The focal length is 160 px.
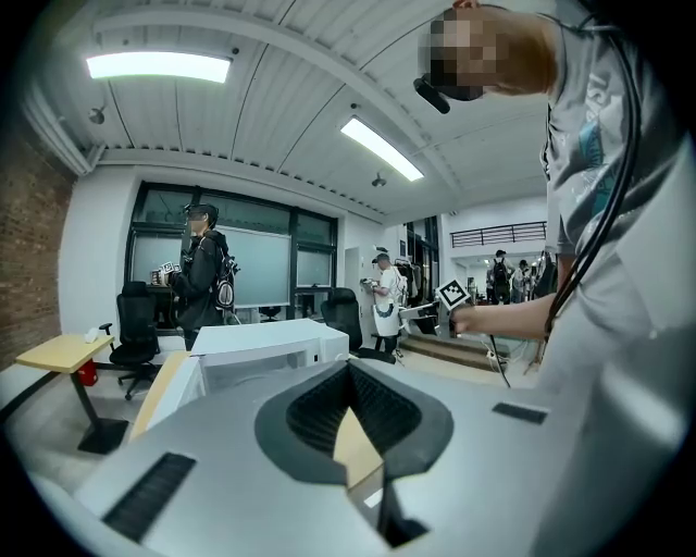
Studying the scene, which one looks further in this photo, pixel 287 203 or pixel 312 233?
pixel 312 233

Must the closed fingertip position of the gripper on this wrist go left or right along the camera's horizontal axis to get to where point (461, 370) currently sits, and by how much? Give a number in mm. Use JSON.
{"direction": "right", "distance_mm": 1488}

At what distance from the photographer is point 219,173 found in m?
1.706

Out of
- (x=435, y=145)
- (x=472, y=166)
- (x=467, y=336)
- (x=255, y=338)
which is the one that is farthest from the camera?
(x=467, y=336)

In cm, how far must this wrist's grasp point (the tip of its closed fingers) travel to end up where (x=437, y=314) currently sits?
35.8

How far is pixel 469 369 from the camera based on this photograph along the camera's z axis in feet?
5.864

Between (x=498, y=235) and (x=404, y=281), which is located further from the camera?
(x=498, y=235)

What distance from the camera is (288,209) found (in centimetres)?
285.0

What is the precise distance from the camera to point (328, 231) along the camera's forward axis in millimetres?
3451

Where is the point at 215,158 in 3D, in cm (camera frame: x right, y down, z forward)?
(-187.9, -169.2, 159.4)

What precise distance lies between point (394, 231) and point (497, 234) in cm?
380.2

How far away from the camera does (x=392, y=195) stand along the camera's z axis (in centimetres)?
299.0

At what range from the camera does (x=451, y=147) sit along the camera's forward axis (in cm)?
157.2

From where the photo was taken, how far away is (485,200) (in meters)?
2.280

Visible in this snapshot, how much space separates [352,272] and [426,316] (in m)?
2.594

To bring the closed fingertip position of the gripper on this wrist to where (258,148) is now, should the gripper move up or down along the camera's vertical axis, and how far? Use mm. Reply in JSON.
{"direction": "up", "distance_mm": 1761}

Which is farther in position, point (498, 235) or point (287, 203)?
point (498, 235)

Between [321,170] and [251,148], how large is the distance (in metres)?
1.049

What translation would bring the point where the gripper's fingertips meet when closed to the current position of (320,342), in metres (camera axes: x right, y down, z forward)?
(-0.105, 0.149, 0.393)

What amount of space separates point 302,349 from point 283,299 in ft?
8.321

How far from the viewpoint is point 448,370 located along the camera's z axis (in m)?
1.875

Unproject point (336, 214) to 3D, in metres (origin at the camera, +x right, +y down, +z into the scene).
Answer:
(-0.292, -1.341, 3.276)

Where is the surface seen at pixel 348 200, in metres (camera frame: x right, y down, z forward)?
(-0.043, -1.617, 3.186)

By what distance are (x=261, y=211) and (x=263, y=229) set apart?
31.9 centimetres

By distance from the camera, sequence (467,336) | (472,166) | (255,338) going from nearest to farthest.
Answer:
(255,338)
(472,166)
(467,336)

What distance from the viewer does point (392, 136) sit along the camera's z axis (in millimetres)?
1557

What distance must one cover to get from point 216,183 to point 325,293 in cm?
268.7
